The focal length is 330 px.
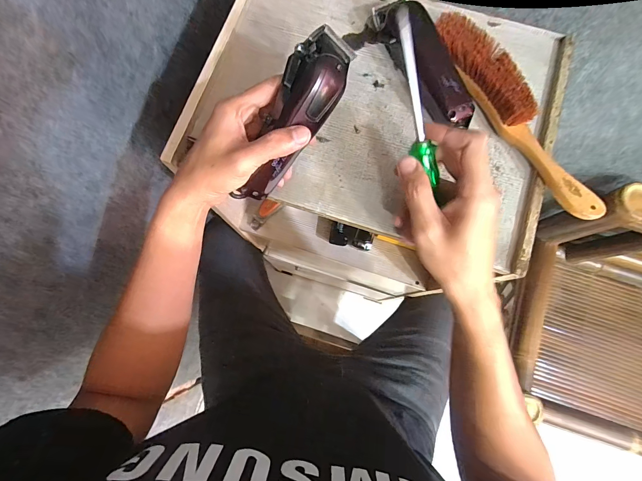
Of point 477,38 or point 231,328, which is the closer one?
point 477,38

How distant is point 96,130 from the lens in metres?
0.39

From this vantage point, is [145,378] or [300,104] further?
[145,378]

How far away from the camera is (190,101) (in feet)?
1.21

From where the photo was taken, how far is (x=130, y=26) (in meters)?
0.39

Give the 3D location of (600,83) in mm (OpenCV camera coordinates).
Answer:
(404, -227, 469)

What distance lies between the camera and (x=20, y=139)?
311 millimetres

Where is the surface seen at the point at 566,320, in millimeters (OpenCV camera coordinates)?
(779, 254, 1032)

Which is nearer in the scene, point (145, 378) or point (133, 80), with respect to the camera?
point (145, 378)

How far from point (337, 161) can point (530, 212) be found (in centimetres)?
21.1

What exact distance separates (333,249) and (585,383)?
0.98 metres

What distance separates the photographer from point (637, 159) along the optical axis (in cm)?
58.6

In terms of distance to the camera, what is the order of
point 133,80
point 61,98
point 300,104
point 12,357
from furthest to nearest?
point 133,80 → point 12,357 → point 61,98 → point 300,104

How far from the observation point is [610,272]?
0.96 meters

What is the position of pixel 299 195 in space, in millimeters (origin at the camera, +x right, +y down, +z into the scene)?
(-23, -50, 362)

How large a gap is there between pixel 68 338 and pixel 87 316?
0.03 meters

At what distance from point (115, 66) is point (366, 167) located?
12.55 inches

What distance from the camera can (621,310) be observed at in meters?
0.96

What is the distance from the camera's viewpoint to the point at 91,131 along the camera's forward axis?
1.254ft

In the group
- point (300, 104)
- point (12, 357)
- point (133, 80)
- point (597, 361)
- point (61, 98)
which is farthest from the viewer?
point (597, 361)

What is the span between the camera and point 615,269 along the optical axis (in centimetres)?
93.7

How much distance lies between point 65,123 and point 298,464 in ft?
1.32

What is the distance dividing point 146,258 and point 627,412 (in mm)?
1281
